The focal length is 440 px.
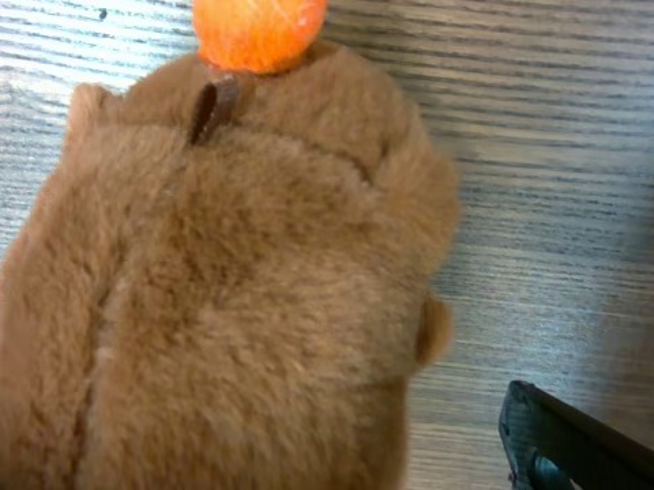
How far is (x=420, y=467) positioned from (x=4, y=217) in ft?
0.53

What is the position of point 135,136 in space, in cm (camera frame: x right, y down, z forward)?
(-3.2, -1.8, 7.1)

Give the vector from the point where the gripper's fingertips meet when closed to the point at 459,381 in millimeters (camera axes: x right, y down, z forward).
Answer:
(50, 10, 50)

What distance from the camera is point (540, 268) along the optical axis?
0.13m

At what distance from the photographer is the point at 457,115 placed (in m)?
0.11

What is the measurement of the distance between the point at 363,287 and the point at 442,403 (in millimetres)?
95

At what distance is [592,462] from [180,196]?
76 mm

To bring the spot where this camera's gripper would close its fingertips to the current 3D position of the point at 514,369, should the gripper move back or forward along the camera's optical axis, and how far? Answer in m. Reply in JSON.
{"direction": "forward", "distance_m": 0.047}

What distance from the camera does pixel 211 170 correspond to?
2.77 inches

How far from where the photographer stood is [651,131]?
113 millimetres

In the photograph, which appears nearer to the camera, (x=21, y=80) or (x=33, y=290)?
(x=33, y=290)

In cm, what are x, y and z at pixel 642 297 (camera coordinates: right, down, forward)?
(8.9, 1.5, 13.2)

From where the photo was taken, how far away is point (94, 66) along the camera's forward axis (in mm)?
107

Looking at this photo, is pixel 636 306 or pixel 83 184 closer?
pixel 83 184

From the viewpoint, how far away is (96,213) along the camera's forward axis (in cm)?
6.6

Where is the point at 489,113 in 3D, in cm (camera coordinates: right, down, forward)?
(4.0, -3.2, 11.2)

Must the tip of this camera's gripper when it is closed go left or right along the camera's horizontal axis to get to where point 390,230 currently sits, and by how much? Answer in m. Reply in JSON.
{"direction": "right", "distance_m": 0.019}

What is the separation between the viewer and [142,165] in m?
0.07

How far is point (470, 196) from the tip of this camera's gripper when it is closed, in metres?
0.07

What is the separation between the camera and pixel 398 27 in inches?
4.10

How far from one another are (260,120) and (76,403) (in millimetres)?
52

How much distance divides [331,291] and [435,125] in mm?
63

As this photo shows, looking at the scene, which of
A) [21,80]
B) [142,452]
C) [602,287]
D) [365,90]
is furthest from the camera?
[602,287]

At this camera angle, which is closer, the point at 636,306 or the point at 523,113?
the point at 523,113

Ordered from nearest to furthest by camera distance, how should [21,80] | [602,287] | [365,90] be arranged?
1. [365,90]
2. [21,80]
3. [602,287]

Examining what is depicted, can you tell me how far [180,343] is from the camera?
0.06m

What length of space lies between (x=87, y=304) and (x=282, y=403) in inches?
1.24
